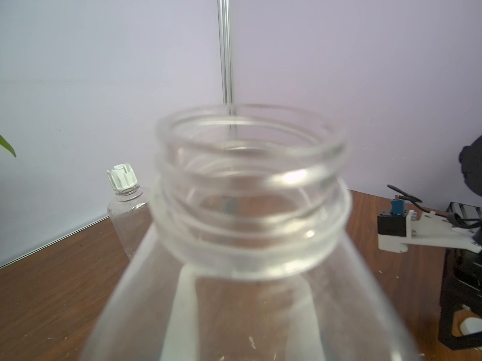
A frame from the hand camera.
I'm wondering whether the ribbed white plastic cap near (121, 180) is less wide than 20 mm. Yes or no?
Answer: No.
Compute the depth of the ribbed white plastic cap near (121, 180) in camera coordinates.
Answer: 27.8 cm.
